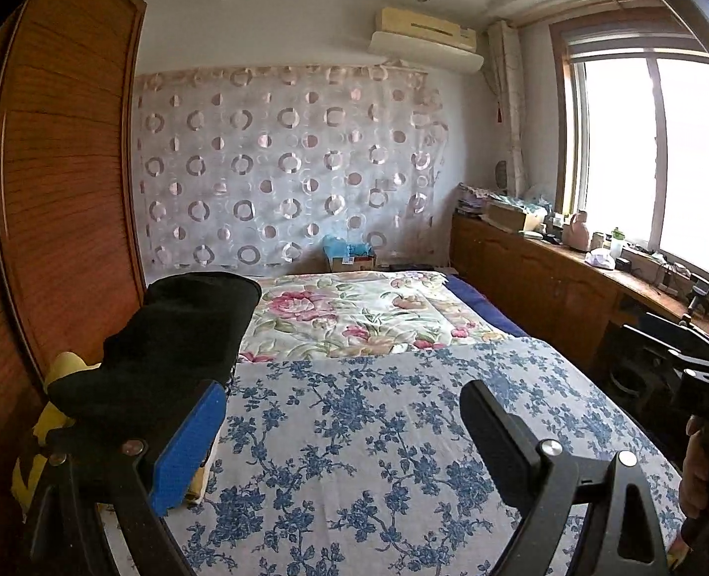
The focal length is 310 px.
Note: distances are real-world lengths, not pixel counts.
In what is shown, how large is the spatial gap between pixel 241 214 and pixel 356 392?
1764 millimetres

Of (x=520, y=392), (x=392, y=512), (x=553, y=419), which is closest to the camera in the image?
(x=392, y=512)

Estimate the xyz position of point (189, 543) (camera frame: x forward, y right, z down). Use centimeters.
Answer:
(15.2, -12.9, 20.0)

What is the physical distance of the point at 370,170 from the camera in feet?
6.428

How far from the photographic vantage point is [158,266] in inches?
71.07

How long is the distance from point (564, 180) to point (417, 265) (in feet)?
4.096

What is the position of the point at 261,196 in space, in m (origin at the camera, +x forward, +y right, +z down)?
(1.843, -0.584, -0.587)

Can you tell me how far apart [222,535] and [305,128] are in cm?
200.6

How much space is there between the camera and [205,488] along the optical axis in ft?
0.679

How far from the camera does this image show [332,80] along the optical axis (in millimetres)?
1667

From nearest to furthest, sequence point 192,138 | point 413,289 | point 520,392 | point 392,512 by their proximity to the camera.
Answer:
point 392,512 → point 520,392 → point 413,289 → point 192,138

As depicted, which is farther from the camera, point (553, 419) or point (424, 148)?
point (424, 148)

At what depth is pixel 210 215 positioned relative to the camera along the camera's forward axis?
5.879 ft

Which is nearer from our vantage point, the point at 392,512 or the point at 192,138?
the point at 392,512

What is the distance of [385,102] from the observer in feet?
5.903

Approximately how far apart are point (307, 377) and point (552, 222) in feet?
6.315

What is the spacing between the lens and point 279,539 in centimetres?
17.4

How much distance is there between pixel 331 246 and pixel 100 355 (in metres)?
1.546

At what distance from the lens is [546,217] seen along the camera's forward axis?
1675 millimetres

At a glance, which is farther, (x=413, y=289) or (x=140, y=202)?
(x=140, y=202)

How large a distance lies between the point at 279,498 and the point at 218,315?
0.671ft

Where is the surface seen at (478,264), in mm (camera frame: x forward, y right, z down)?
(1992, 850, -169)

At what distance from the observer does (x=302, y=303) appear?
3.806 feet
